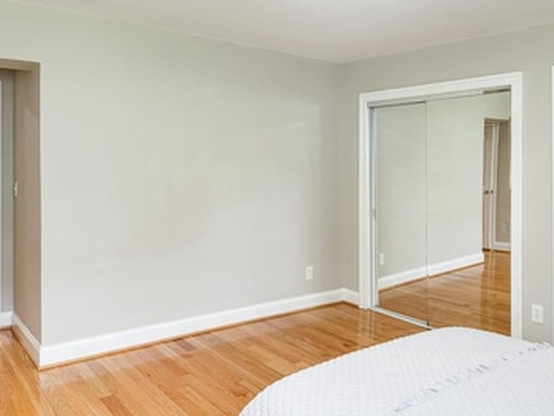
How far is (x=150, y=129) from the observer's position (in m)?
4.07

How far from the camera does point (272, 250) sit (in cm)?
483

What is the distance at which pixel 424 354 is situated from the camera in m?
2.21

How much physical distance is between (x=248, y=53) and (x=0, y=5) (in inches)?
73.8

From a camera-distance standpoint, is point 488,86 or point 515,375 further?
point 488,86

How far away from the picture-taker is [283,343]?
4.08 m

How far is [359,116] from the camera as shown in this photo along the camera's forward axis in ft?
16.8

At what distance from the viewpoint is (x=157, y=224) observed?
4.11m

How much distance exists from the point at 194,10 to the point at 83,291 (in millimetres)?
2058

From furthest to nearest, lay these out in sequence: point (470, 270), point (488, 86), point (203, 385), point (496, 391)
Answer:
1. point (470, 270)
2. point (488, 86)
3. point (203, 385)
4. point (496, 391)

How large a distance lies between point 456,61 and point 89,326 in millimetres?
3441

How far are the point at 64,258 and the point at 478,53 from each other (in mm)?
3388

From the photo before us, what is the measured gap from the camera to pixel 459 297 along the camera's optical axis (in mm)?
4720

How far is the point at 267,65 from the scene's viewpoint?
15.7 feet

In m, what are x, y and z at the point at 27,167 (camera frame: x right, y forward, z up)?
(-1.80, 3.96, 0.28)

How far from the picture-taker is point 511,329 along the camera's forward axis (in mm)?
3877

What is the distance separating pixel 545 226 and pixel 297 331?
2090 millimetres

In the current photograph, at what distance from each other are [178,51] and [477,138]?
2548 mm

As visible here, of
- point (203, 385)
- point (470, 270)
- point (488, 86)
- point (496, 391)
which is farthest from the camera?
point (470, 270)

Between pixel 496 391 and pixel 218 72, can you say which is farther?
pixel 218 72

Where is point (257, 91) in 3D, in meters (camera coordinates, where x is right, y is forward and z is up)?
(-0.16, 4.72, 0.99)

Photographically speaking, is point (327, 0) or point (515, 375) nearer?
point (515, 375)

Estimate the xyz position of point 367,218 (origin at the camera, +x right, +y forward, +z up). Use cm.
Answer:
(88, 511, -11)
